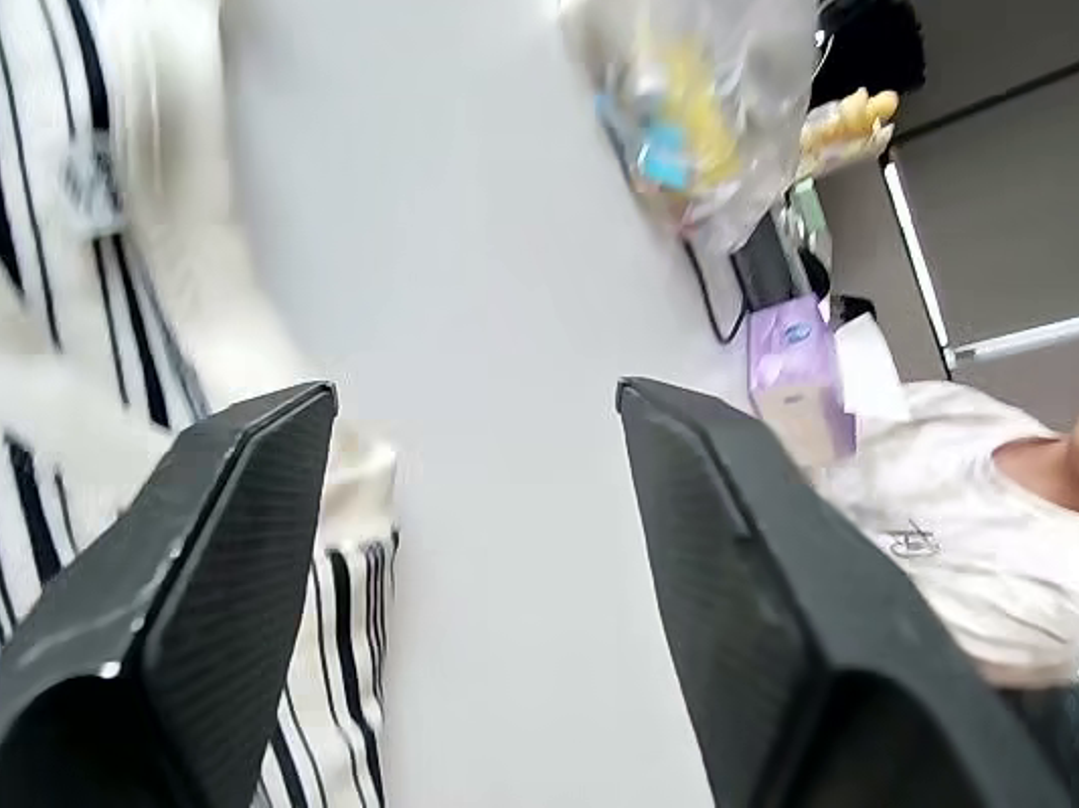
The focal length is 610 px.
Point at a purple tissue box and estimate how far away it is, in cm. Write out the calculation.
Pixel: (796, 387)
Endpoints: (776, 306), (817, 465)
Apparent span = sqrt((817 - 776)^2 + (465 - 306)^2) = 164 px
Real span: about 14.9 cm
Distance = focal length * real span / apparent span = 610 * 14.9 / 164 = 55.4 cm
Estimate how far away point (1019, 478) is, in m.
0.811
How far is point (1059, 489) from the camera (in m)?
0.787
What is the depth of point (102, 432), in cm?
11.3
